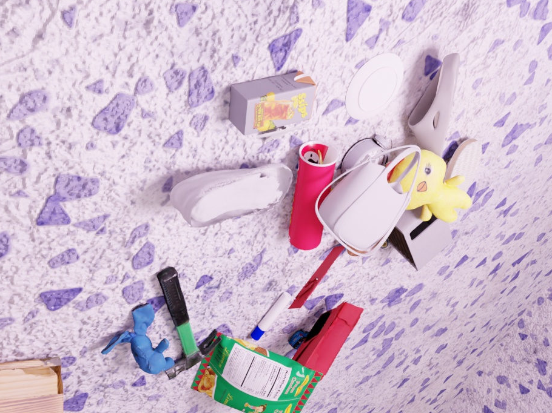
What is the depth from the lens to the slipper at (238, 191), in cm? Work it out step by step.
Opposite edges: (172, 206), (292, 173)
Real size across the line of sight ~ 20.2 cm
Size in the image = sqrt((292 - 172)**2 + (206 - 173)**2) = 124 px
Focal length ~ 560 px
Depth = focal length * real size / size in the image = 560 * 20.2 / 124 = 91.2 cm
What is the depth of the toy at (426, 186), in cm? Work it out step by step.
Opposite edges: (395, 165), (456, 218)
Real size across the line of sight ~ 16.6 cm
Size in the image = sqrt((456 - 395)**2 + (218 - 165)**2) = 81 px
Depth = focal length * real size / size in the image = 560 * 16.6 / 81 = 114.8 cm
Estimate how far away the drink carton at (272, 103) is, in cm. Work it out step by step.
Opposite edges: (228, 113), (315, 94)
Real size across the line of sight ~ 13.6 cm
Size in the image = sqrt((315 - 228)**2 + (113 - 94)**2) = 89 px
Depth = focal length * real size / size in the image = 560 * 13.6 / 89 = 85.6 cm
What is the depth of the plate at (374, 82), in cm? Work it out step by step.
Opposite edges: (398, 56), (350, 116)
Real size across the line of sight ~ 13.9 cm
Size in the image = sqrt((398 - 350)**2 + (116 - 56)**2) = 77 px
Depth = focal length * real size / size in the image = 560 * 13.9 / 77 = 101.1 cm
